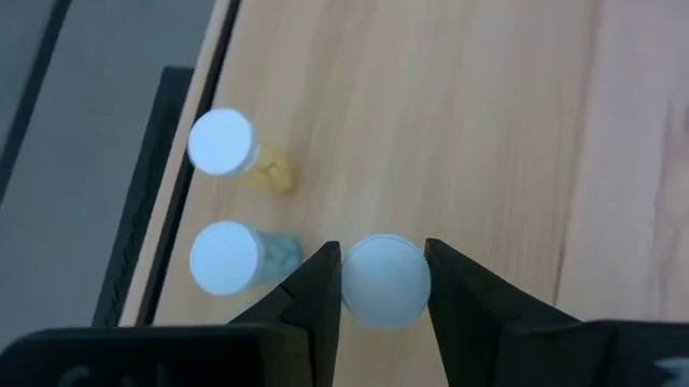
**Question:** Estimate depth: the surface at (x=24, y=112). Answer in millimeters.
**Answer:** 1305

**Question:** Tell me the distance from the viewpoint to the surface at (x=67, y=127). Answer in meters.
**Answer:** 1.264

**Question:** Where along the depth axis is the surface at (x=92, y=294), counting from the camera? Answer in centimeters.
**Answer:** 114.5

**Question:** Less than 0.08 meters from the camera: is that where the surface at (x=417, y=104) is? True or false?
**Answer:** false

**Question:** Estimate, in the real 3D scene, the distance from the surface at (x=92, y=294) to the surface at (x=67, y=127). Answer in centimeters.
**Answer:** 61.7

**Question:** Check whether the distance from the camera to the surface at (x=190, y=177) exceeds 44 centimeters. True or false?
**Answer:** false

